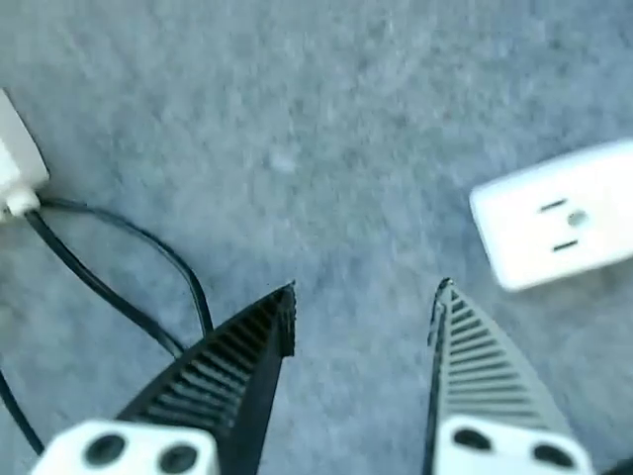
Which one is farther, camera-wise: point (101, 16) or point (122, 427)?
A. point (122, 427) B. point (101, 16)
B.
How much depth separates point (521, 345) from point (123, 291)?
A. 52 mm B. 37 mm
B.
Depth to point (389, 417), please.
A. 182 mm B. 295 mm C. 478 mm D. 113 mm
A.
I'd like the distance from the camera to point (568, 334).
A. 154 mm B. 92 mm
A.
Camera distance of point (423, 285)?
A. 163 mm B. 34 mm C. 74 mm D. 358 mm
A.
